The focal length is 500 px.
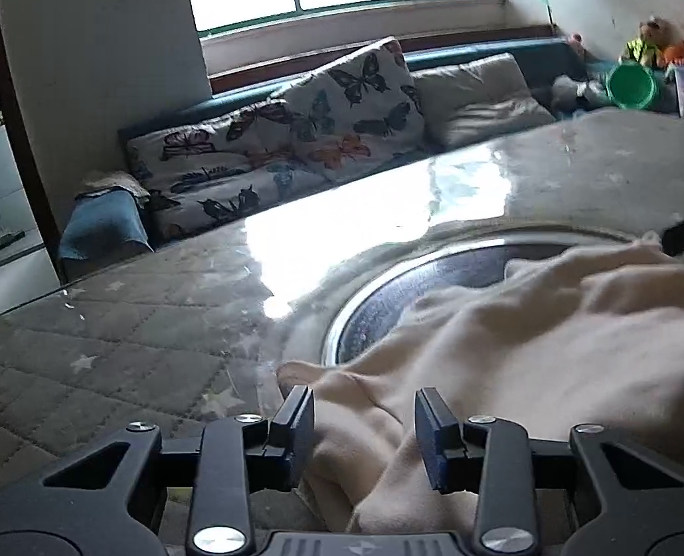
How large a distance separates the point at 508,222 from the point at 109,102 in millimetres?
1834

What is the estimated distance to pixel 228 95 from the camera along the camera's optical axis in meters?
1.880

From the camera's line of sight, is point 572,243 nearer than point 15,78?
Yes

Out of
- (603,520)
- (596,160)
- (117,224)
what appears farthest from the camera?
(117,224)

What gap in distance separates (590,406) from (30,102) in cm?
210.5

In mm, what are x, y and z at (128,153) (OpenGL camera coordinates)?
(-814, 473, -1716)

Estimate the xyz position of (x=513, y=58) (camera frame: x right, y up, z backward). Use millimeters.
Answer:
(809, 1052, -2091)

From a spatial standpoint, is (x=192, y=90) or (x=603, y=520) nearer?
(x=603, y=520)

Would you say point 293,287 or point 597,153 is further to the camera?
point 597,153

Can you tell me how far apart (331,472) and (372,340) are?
12.8cm

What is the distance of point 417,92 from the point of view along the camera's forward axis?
1983mm

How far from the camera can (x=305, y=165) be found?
5.870ft

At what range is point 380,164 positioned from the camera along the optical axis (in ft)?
6.065

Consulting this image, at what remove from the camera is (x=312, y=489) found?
19.1 cm

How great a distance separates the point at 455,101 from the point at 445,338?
6.462 ft

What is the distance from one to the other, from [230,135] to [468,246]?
1522mm

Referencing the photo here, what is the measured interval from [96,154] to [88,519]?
205.2 cm

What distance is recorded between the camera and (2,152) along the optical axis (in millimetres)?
3371

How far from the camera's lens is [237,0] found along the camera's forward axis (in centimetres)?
242.7

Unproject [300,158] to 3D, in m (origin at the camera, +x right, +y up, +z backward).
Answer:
(-0.157, 0.445, -1.807)

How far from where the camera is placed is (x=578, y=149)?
1.894ft

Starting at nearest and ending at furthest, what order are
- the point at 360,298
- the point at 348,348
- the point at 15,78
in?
the point at 348,348
the point at 360,298
the point at 15,78

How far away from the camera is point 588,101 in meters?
2.063
